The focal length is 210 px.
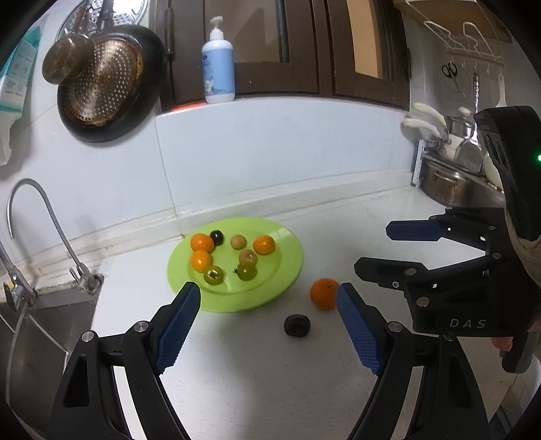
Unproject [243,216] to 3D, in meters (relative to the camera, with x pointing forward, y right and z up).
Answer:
(0.434, -0.052, 0.029)

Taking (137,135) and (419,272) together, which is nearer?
(419,272)

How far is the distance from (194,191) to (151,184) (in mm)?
89

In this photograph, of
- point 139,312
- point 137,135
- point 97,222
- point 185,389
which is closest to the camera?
point 185,389

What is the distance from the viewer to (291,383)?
171mm

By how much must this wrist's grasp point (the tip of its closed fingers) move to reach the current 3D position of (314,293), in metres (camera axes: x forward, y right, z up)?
(0.113, 0.058, -0.044)

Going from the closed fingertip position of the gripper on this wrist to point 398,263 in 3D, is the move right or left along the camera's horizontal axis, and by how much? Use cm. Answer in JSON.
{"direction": "right", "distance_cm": 8.1}

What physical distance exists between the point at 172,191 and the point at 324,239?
0.304 meters

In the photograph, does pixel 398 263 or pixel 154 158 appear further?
pixel 154 158

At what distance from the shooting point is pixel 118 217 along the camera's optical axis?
0.348 metres

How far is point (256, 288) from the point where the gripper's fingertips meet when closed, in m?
0.152

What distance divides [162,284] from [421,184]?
77.2cm

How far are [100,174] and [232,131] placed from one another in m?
0.272

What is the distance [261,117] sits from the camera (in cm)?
35.2

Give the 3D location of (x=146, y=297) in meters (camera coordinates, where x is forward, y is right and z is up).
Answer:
(0.275, -0.191, -0.106)

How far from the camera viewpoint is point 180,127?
1.023 feet

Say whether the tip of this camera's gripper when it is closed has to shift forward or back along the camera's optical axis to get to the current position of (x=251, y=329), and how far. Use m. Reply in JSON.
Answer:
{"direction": "forward", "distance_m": 0.101}

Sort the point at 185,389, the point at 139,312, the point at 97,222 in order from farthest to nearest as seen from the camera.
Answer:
the point at 97,222 > the point at 139,312 > the point at 185,389

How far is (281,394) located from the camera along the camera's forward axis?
16.1cm

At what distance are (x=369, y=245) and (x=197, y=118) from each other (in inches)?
15.18

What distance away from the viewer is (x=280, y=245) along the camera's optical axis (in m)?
0.348

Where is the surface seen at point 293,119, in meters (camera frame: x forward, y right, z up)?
(0.373, 0.052, 0.222)

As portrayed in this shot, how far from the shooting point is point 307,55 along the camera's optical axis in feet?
1.164

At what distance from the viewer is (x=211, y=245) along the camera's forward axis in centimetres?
34.2

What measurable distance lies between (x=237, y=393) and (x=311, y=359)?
0.290ft

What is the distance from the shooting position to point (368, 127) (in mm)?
436

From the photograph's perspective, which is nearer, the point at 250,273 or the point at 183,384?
the point at 183,384
